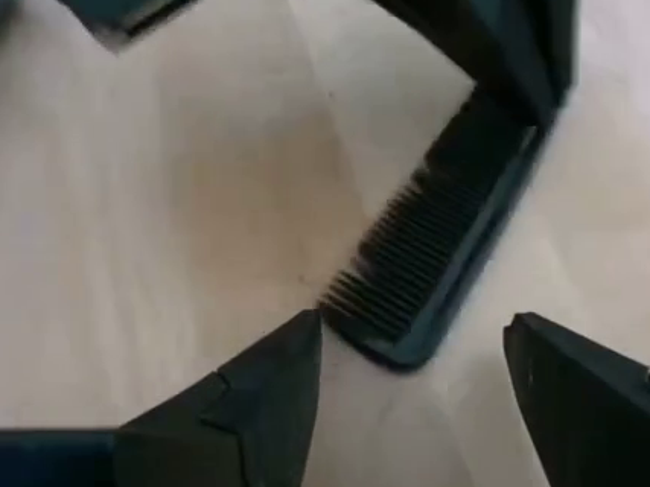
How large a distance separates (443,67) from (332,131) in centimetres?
4.9

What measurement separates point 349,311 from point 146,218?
0.184ft

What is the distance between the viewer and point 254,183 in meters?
0.136

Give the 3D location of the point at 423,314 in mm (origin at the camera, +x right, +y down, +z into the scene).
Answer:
(24, 17, 118)

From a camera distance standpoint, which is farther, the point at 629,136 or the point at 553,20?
the point at 629,136

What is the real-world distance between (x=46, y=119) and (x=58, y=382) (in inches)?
3.02

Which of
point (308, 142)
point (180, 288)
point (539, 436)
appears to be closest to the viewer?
point (539, 436)

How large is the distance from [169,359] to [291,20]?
12.2 centimetres

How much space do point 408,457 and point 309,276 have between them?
0.047 meters

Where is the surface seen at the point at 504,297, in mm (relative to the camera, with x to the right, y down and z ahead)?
(45, 14, 122)

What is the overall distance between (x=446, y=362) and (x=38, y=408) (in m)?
0.086

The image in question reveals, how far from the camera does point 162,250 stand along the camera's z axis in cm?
12.4

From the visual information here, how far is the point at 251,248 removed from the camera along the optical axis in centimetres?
12.5

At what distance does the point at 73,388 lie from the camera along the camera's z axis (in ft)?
0.348

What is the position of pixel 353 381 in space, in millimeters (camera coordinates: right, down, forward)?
(7, 30, 109)

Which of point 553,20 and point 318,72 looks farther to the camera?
point 318,72

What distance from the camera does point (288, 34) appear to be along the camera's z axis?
16.9cm

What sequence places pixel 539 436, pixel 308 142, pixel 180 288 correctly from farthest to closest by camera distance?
pixel 308 142 > pixel 180 288 > pixel 539 436

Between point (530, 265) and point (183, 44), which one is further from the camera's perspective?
point (183, 44)

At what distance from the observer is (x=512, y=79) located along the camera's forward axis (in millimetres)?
136

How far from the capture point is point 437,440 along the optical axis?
104 mm

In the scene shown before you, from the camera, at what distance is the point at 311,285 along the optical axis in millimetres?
121

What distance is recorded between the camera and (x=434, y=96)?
0.157m
